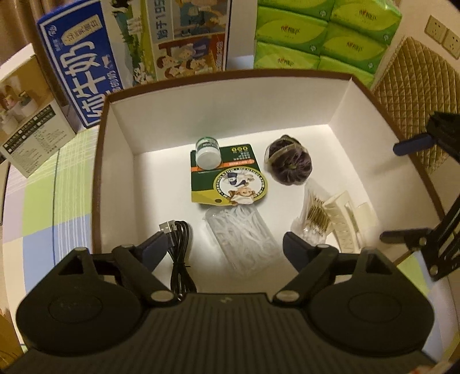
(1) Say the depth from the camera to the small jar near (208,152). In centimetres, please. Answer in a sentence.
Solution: Relative to the camera, the small jar near (208,152) sits at a depth of 26.1 centimetres.
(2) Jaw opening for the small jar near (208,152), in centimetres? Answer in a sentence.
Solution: The physical width of the small jar near (208,152) comes out to 3.1 centimetres.
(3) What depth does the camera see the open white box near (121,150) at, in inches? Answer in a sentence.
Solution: The depth of the open white box near (121,150) is 9.2 inches.
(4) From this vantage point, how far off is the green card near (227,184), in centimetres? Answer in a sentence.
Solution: Seen from the camera, the green card near (227,184) lies at a depth of 25.7 centimetres.
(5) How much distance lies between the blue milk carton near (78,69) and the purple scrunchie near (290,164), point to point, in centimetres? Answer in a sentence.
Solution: Measured point to point, the blue milk carton near (78,69) and the purple scrunchie near (290,164) are 33.0 centimetres apart.
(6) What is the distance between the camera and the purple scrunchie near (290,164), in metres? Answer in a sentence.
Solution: From where the picture was taken, the purple scrunchie near (290,164) is about 0.258 metres away.
